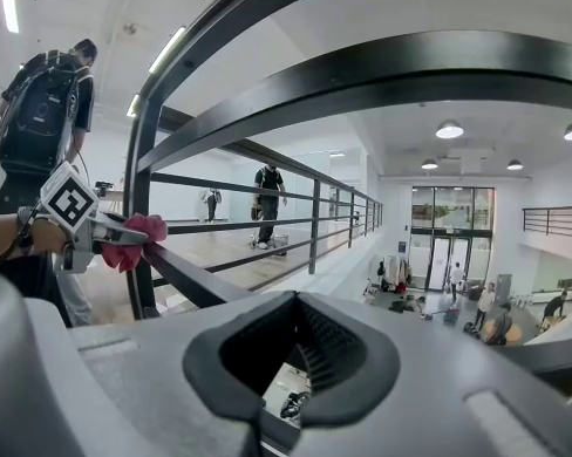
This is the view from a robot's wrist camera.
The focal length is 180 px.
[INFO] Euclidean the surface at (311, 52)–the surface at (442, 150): 5.3 metres
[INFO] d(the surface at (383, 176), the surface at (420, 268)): 3.9 metres
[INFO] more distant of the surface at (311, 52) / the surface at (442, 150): the surface at (442, 150)
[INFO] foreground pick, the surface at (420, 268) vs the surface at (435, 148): the surface at (435, 148)
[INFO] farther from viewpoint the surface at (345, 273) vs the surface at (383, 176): the surface at (383, 176)
